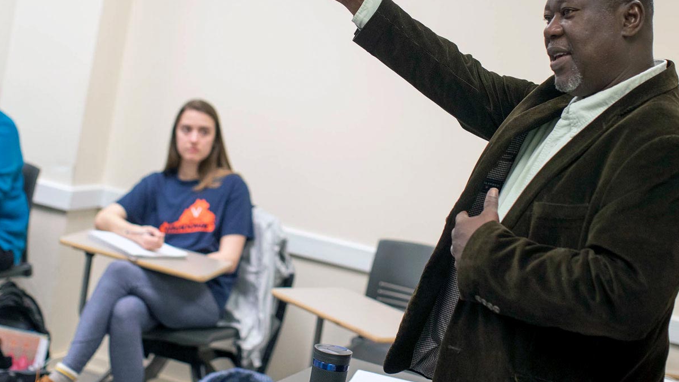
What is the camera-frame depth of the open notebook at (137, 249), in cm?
281.6
